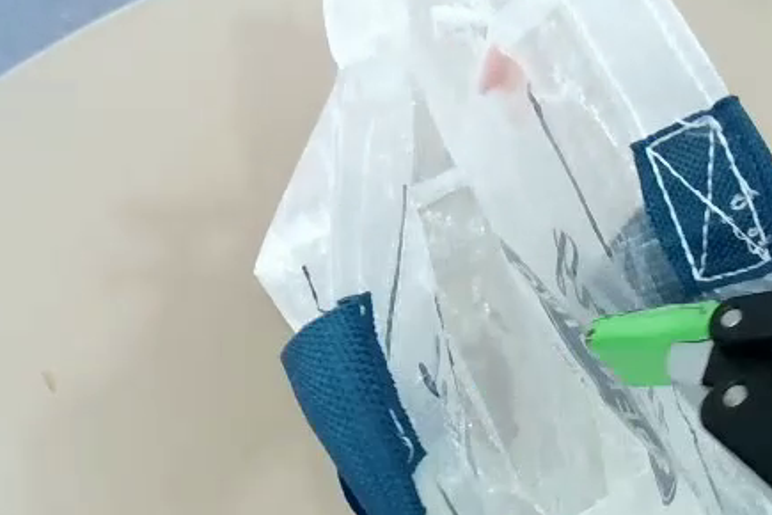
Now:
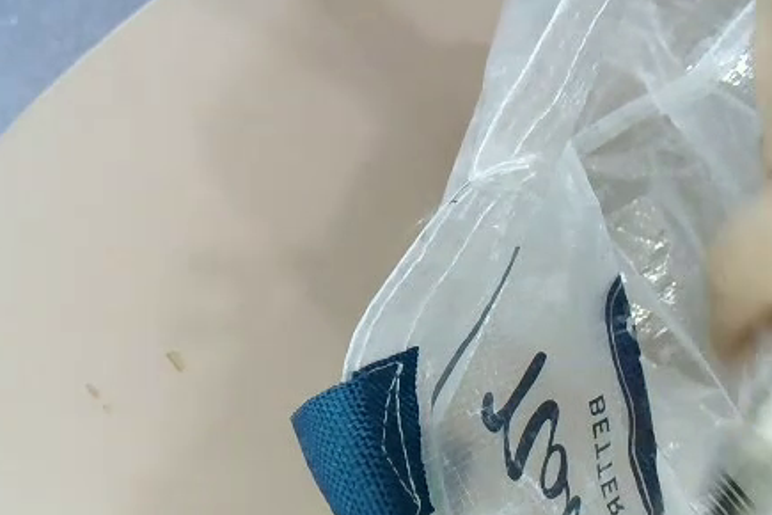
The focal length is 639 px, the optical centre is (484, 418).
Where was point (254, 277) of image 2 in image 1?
[131, 319]
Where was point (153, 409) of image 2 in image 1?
[23, 421]
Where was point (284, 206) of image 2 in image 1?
[170, 257]
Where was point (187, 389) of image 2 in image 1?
[55, 409]
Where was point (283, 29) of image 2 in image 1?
[204, 80]
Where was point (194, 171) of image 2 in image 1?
[95, 204]
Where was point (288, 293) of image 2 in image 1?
[159, 340]
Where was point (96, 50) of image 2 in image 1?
[33, 61]
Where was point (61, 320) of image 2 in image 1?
out of view
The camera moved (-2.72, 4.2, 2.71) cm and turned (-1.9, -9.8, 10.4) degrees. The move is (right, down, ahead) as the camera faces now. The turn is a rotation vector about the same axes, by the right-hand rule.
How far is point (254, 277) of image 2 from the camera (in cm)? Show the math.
Same point in image 1: (131, 319)
Lens distortion: too large to triangulate
Estimated depth ≈ 33.6 cm
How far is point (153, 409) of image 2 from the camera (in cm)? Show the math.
Same point in image 1: (23, 421)
Lens distortion: too large to triangulate
Estimated depth ≈ 34.3 cm
